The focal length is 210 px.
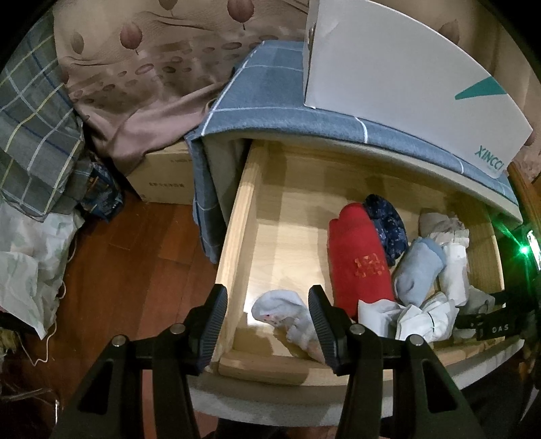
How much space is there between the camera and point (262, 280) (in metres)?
0.239

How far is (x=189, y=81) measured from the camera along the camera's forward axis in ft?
1.356

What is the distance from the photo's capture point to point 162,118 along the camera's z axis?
0.451 m

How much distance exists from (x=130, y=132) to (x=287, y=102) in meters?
0.507

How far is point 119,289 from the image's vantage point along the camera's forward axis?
1.745 feet

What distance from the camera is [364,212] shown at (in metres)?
0.220

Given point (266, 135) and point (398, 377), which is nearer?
point (398, 377)

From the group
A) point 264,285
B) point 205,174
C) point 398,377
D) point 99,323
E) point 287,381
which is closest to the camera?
point 398,377

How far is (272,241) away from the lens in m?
0.260

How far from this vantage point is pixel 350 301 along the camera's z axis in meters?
0.193

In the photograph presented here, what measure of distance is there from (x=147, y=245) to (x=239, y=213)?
55.5 cm

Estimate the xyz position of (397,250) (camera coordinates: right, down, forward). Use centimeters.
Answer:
(16.5, 2.2, 22.8)

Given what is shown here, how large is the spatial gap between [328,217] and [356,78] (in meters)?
0.188

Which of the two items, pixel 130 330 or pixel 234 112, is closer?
pixel 234 112

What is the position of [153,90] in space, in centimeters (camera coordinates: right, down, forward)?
(-32.1, -39.9, 41.7)

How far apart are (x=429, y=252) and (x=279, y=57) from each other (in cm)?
35.1

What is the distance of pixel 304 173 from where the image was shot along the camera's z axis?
12.26 inches

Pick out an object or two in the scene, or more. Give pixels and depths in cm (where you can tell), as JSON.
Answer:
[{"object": "blue checked cloth", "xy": [271, 100], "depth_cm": 16.3}, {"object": "cardboard box", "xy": [166, 179], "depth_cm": 53.8}, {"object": "white box", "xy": [405, 78]}, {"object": "wooden drawer", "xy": [237, 236], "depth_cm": 18.0}, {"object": "red roll", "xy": [360, 260], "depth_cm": 20.1}]
